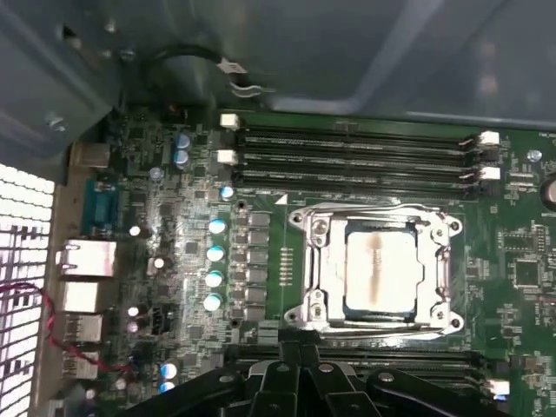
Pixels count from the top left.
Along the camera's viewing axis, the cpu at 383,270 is 0.194 m out.
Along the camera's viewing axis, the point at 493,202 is 0.210 m out.
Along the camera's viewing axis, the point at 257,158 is 0.202 m out.
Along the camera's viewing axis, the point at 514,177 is 0.213 m out.
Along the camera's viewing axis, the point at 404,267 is 0.195 m out.
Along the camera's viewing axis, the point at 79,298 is 0.164 m out.
